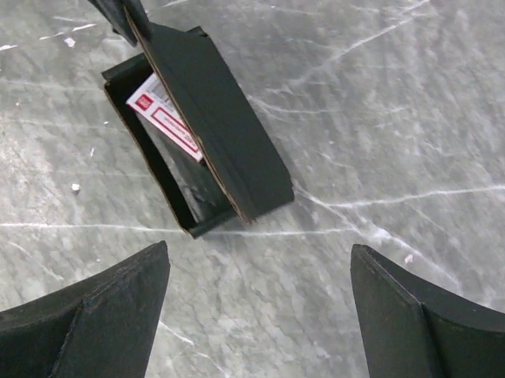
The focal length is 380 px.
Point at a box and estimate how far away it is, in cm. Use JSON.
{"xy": [238, 180], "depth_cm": 21.5}
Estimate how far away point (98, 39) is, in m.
0.289
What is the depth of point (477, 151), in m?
0.326
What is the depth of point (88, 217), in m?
0.279
